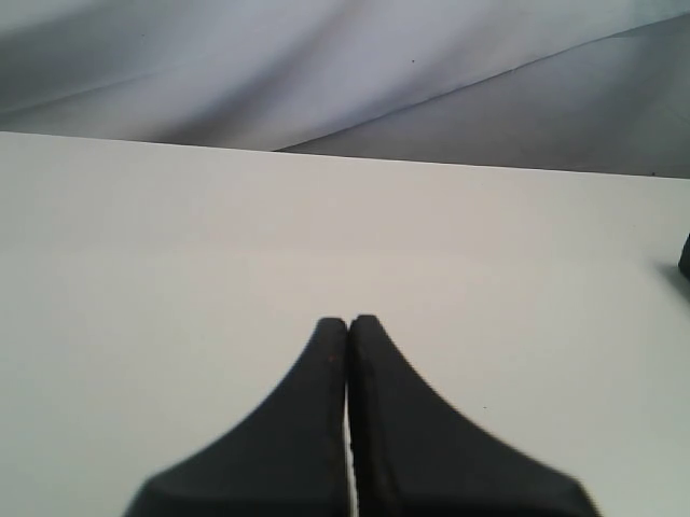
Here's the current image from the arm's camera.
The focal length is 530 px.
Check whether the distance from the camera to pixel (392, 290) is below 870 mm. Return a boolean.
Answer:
True
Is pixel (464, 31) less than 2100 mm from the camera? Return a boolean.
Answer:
True
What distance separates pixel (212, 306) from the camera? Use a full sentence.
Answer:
In this image, the depth of pixel (212, 306) is roughly 417 mm.
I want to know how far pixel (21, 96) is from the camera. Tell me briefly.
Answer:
Looking through the camera, pixel (21, 96) is about 898 mm away.
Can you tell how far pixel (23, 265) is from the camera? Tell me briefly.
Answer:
Pixel (23, 265) sits 437 mm from the camera.
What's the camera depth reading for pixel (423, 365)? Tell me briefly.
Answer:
The photo places pixel (423, 365) at a depth of 383 mm.
